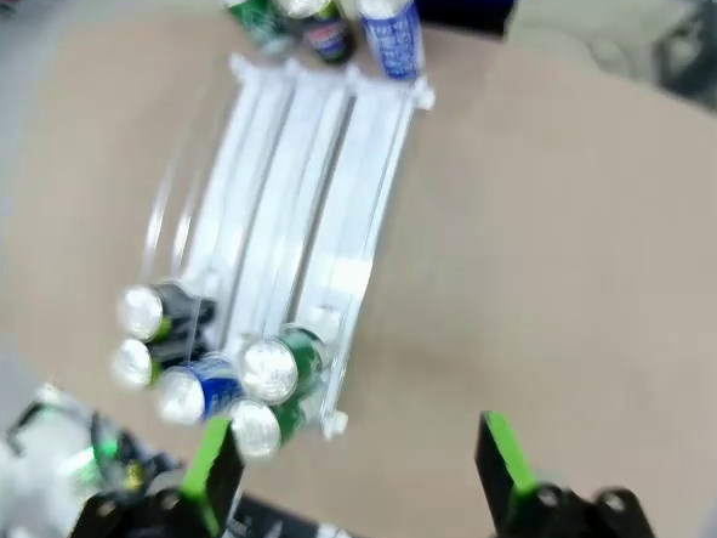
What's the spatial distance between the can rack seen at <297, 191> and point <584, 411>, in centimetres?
38.9 cm

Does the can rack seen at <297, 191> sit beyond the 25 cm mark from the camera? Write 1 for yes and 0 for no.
1

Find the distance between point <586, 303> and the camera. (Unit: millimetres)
410 mm

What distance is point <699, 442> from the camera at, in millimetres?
368 mm

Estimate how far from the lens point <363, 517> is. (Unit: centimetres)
45.3 cm

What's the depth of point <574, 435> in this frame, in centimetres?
40.6 cm

